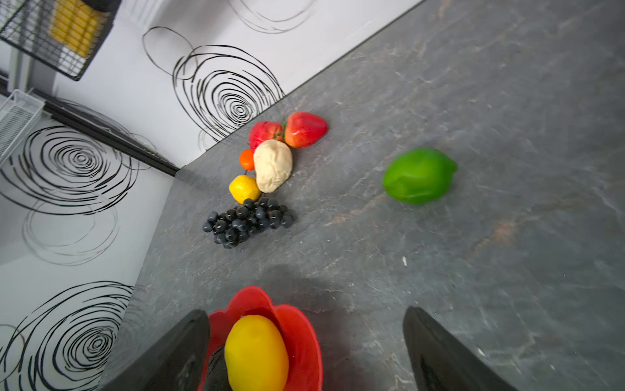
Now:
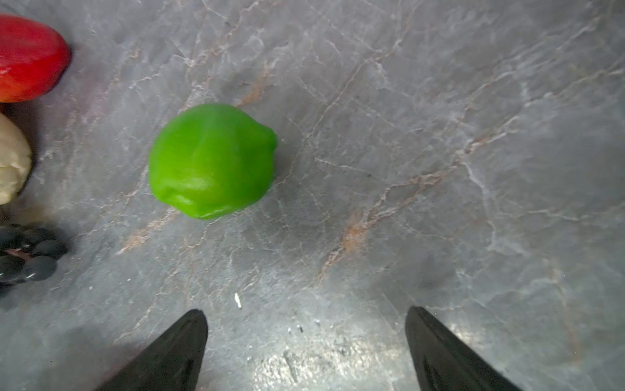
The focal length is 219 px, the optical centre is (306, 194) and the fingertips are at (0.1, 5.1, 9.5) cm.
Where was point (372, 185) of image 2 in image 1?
[520, 202]
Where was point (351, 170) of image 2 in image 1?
[503, 193]
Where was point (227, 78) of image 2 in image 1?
[419, 143]
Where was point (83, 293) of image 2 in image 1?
[295, 245]
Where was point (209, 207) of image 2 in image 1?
[415, 191]
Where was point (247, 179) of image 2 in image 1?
[441, 180]
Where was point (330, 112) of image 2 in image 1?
[490, 162]
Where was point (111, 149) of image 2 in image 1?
[337, 173]
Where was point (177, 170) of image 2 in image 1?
[410, 169]
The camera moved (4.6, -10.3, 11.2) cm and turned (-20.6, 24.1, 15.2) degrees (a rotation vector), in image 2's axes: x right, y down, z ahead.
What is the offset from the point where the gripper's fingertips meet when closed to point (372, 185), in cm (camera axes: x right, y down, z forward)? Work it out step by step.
Match in image 1: (520, 202)
Lens distortion: small
Without the rotation = (520, 202) rotated by (20.6, -24.1, -15.2) degrees = (383, 91)
Shift in y = 91 − 185 = -94 px
Pixels from centre = 91 − 194 = -103 px
Depth = (focal length × move down − pixels from centre × move ahead) ÷ shift = (219 × (-10.3) − (-103) × 11.2) ÷ (-94) = (-2255.7 − (-1153.6)) ÷ (-94) = -1102.1 ÷ (-94) = 11.7 cm
Right of the camera = (x − centre x) × depth ÷ focal length = (372 − 306) × 11.7 ÷ 219 = 3.5 cm
Down from the camera = (y − centre y) × depth ÷ focal length = (185 − 194) × 11.7 ÷ 219 = -0.5 cm
From the fingertips = (right, down, depth) − fingertips = (3.5, -0.5, 11.7) − (0.1, 5.1, 9.5) = (3.4, -5.6, 2.2) cm
Between the fingers? no
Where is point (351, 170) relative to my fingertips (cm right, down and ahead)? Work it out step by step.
Match in image 1: (503, 193)
Lens distortion: small
Without the rotation = (503, 193) rotated by (20.6, -24.1, -15.2) degrees = (372, 85)
Shift in y = 85 − 170 = -85 px
Pixels from centre = 85 − 194 = -109 px
Depth = (focal length × move down − pixels from centre × move ahead) ÷ shift = (219 × (-10.3) − (-109) × 11.2) ÷ (-85) = (-2255.7 − (-1220.8)) ÷ (-85) = -1034.9 ÷ (-85) = 12.2 cm
Right of the camera = (x − centre x) × depth ÷ focal length = (351 − 306) × 12.2 ÷ 219 = 2.5 cm
Down from the camera = (y − centre y) × depth ÷ focal length = (170 − 194) × 12.2 ÷ 219 = -1.3 cm
From the fingertips = (right, down, depth) − fingertips = (2.5, -1.3, 12.2) − (0.1, 5.1, 9.5) = (2.4, -6.4, 2.7) cm
Between the fingers? no
